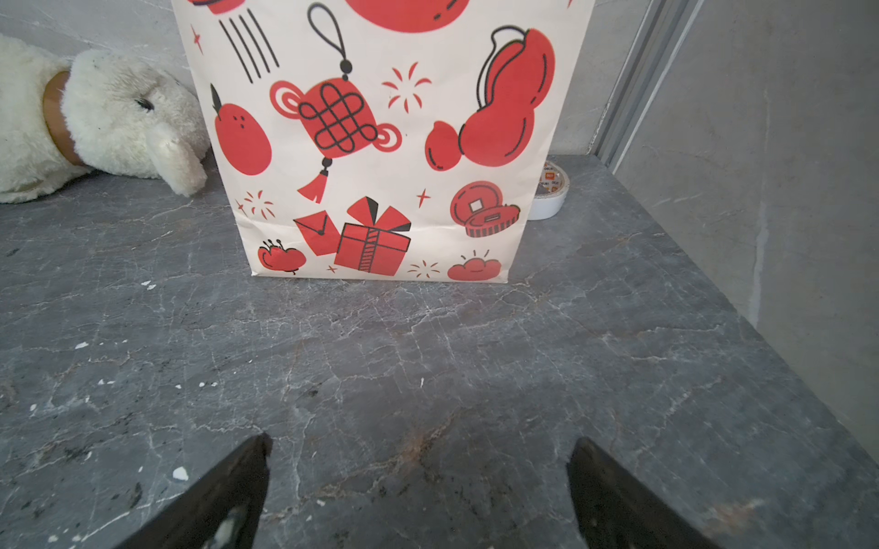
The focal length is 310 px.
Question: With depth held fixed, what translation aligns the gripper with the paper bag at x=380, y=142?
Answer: I'd say 20 mm to the left and 73 mm up.

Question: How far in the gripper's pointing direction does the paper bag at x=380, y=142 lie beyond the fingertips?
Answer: 117 mm forward.

